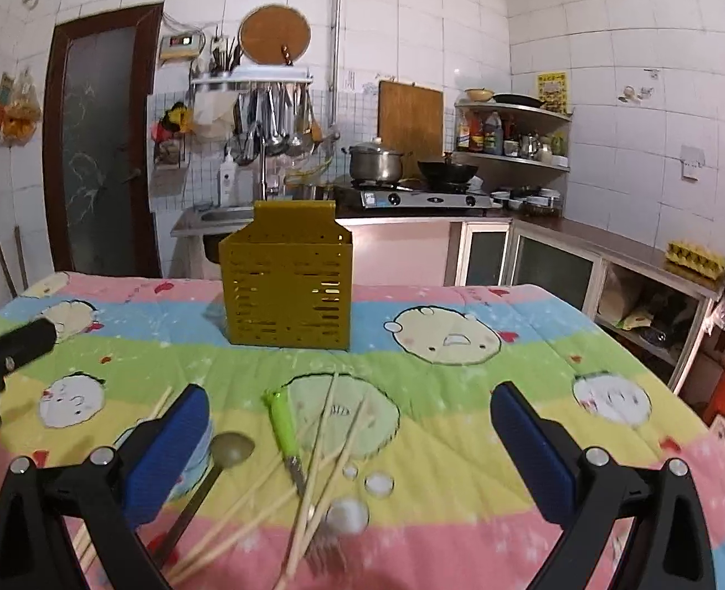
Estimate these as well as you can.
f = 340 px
<question>For the green-handled knife at (x=284, y=433) and the quilted cover at (x=458, y=519), whose distance to the camera is larger?
(A) the green-handled knife
(B) the quilted cover</question>
<answer>(A)</answer>
<question>Tell me the distance from the viewpoint to the olive ladle at (x=214, y=469).
(A) 15.2 cm
(B) 22.1 cm</question>
<answer>(B)</answer>
<question>Can you tell me which is farther away, the point at (x=190, y=489) or the point at (x=264, y=347)?
(A) the point at (x=190, y=489)
(B) the point at (x=264, y=347)</question>
<answer>(B)</answer>
<question>Could you estimate how much farther the point at (x=62, y=317) is from the camera than the fork at (x=325, y=553)?
(A) 22.4 cm
(B) 5.6 cm
(C) 11.2 cm
(D) 2.8 cm</question>
<answer>(A)</answer>
<question>Estimate how far from the lens the point at (x=516, y=362) is.
(A) 58.0 cm
(B) 36.8 cm</question>
<answer>(B)</answer>
<question>Which sits closer to the camera, the point at (x=456, y=308) or the point at (x=191, y=366), in this frame?
(A) the point at (x=456, y=308)
(B) the point at (x=191, y=366)</question>
<answer>(B)</answer>
<question>Determine the distance from the green-handled knife at (x=284, y=433) to the olive ladle at (x=214, y=469).
(A) 14.1 cm
(B) 6.6 cm</question>
<answer>(B)</answer>
